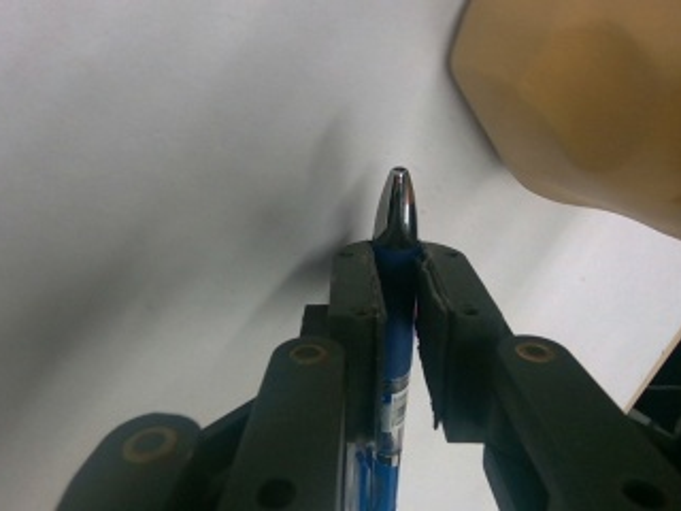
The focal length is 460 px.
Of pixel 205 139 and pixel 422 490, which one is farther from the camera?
pixel 422 490

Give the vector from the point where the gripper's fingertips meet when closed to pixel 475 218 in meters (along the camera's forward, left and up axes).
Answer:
(0.023, -0.028, 0.017)

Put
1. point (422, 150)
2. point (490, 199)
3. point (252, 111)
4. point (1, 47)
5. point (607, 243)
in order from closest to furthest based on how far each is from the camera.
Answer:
point (1, 47), point (252, 111), point (422, 150), point (490, 199), point (607, 243)

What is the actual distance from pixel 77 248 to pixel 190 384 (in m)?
0.041

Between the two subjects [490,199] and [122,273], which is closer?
[122,273]

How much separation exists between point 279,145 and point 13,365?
0.213 ft

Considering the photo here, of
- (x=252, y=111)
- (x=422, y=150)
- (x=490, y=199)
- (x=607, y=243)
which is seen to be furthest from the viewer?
(x=607, y=243)

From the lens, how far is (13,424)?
0.300 ft

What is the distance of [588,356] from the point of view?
0.715 feet

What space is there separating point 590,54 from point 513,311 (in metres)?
0.106

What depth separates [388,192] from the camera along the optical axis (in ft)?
0.340

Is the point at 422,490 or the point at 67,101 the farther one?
the point at 422,490

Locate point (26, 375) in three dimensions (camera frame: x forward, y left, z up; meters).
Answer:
(0.089, 0.059, -0.023)

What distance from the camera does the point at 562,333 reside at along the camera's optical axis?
19.4 centimetres

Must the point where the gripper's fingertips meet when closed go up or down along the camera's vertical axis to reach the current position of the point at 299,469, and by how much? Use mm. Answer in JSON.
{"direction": "down", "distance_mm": 17}

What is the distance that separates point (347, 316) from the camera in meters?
0.075

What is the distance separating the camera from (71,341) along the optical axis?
0.297 ft

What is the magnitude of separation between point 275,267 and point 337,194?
0.022m

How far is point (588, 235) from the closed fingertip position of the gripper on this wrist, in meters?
0.104

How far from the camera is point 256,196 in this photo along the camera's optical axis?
0.098m

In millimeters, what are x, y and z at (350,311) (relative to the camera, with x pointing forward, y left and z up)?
(76, -2, -9)

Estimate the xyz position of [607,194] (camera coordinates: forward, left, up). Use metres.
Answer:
(0.094, -0.056, 0.013)

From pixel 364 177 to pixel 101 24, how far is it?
0.059m

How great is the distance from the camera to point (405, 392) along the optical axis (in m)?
0.098

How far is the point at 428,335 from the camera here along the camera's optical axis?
85 millimetres

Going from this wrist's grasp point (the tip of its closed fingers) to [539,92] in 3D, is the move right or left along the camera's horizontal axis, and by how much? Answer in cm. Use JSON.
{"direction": "right", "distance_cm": 2.7}

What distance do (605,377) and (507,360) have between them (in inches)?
8.44
